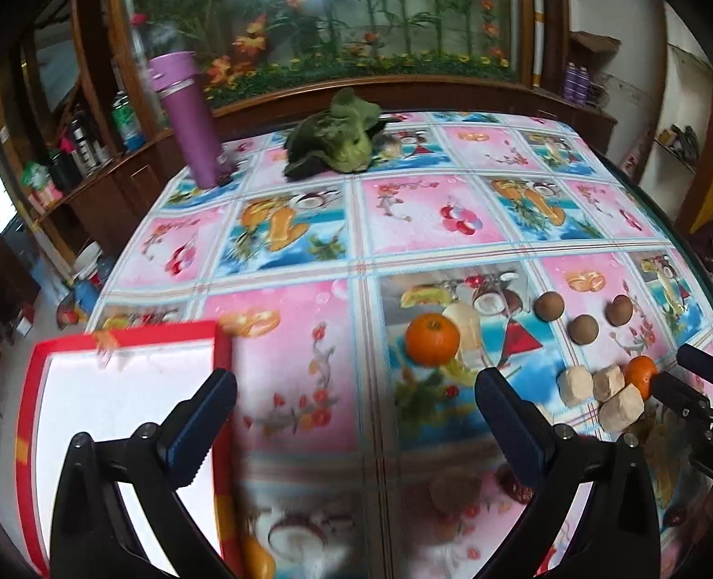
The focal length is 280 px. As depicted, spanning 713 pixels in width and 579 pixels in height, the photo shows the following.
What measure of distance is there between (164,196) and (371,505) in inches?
17.54

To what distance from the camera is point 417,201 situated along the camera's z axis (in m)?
0.268

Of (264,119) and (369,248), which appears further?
(264,119)

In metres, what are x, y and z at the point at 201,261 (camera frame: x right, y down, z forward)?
(-0.152, -0.028, 0.246)

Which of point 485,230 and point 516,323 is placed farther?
point 485,230

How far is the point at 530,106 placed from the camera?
914 millimetres

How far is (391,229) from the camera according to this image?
0.244 m

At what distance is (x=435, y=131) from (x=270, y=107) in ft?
2.782

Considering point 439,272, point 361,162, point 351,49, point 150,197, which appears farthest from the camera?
point 150,197

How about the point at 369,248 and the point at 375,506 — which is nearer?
the point at 375,506

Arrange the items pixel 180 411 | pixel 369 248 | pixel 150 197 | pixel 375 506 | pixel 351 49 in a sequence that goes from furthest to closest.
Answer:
pixel 150 197 → pixel 351 49 → pixel 369 248 → pixel 375 506 → pixel 180 411

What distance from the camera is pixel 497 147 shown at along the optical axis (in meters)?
0.346

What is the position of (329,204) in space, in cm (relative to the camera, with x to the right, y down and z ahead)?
(-2.7, -8.7, 27.9)

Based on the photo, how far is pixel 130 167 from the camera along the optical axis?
86.3 cm

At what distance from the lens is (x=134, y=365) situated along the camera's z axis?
0.544ft

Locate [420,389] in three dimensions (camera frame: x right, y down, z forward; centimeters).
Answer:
(3.7, 5.8, 15.4)

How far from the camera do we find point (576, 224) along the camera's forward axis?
0.763 ft

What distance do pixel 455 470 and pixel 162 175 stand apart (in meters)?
1.456

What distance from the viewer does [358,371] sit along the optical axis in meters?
0.165

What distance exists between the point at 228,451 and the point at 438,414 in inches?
4.81

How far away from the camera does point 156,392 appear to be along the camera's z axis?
6.06 inches

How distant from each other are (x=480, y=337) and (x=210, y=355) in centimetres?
18.2

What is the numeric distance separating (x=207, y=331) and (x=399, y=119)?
0.425 metres
